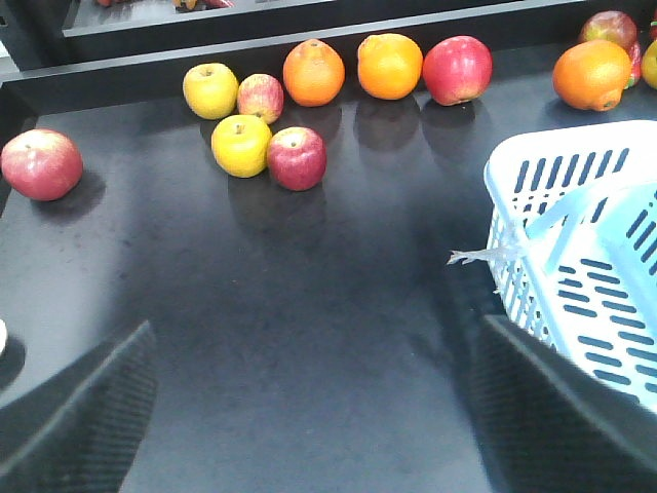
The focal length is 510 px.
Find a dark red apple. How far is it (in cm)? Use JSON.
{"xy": [298, 149], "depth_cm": 61.0}
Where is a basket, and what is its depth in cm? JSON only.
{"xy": [578, 282], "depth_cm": 53.3}
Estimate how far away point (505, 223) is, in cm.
42.3
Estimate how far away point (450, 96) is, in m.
0.693
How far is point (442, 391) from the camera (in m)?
0.476
